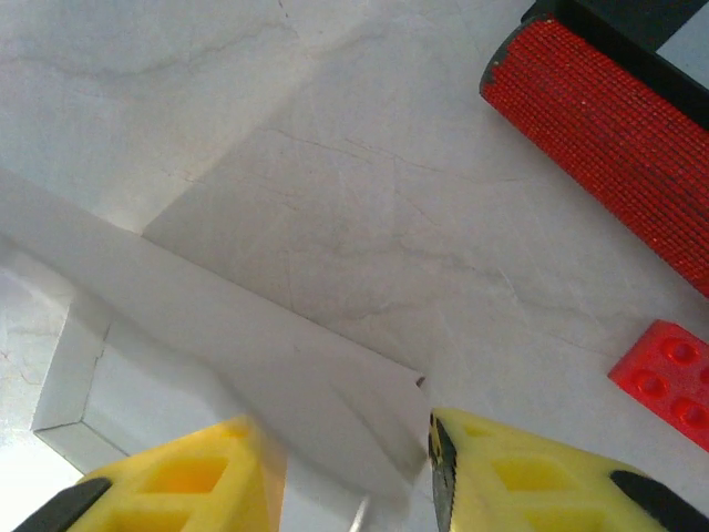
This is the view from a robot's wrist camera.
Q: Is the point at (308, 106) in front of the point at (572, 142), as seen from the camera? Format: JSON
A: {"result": false}
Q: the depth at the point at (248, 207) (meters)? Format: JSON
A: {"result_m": 0.25}
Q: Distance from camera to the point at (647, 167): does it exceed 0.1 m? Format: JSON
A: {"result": true}
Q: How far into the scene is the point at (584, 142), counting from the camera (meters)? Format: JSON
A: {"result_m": 0.16}
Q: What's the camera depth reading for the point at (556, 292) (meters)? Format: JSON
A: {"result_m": 0.19}
